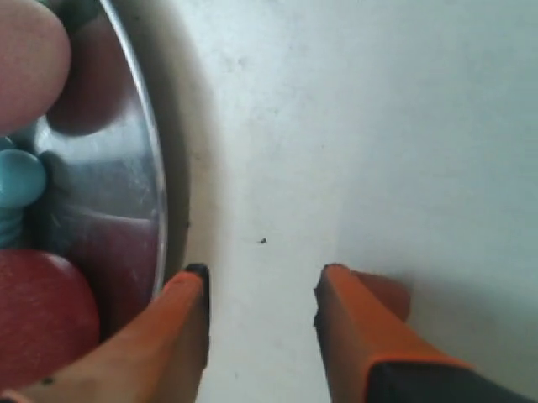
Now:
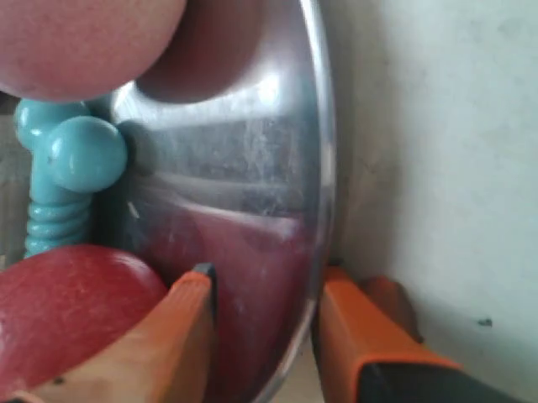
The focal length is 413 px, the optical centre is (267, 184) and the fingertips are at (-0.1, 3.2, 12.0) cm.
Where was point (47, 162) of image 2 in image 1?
out of view
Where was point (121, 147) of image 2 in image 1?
[40, 171]
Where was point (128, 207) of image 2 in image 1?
[51, 219]
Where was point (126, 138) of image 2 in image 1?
[45, 165]
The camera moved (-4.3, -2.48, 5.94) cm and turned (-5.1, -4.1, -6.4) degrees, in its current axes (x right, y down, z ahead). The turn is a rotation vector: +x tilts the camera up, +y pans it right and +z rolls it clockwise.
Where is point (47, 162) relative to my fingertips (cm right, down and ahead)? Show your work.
Same point in image 1: out of view, so can't triangulate
Estimated depth ≈ 16.6 cm
Right of the camera = (x - centre x) × depth / focal length = (47 - 267) × 16.6 / 413 = -8.8 cm
Down from the camera = (y - centre y) × depth / focal length = (162 - 184) × 16.6 / 413 = -0.9 cm
Offset = (right, down, depth) - fingertips = (-8.8, -0.9, 16.6) - (-0.1, 3.2, 12.0) = (-8.7, -4.1, 4.6) cm
Between the fingers? no
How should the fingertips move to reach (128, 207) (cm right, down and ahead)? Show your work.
Same point in image 1: (51, 219)
Lens distortion: small
With the camera's turn undone = (51, 219) rotated by (5.1, 4.1, 6.4) degrees = (87, 160)
Shift in y = 160 - 207 = -47 px
Pixels from centre = 160 - 184 = -24 px
Depth = (focal length × move down - pixels from centre × move ahead) / shift = (413 × (-2.48) - (-24) × 5.94) / (-47) = (-1024.24 - (-142.56)) / (-47) = -881.68 / (-47) = 18.8 cm
Right of the camera = (x - centre x) × depth / focal length = (128 - 267) × 18.8 / 413 = -6.3 cm
Down from the camera = (y - centre y) × depth / focal length = (207 - 184) × 18.8 / 413 = 1.0 cm
Offset = (right, down, depth) - fingertips = (-6.3, 1.0, 18.8) - (-0.1, 3.2, 12.0) = (-6.2, -2.2, 6.8) cm
Between the fingers? no
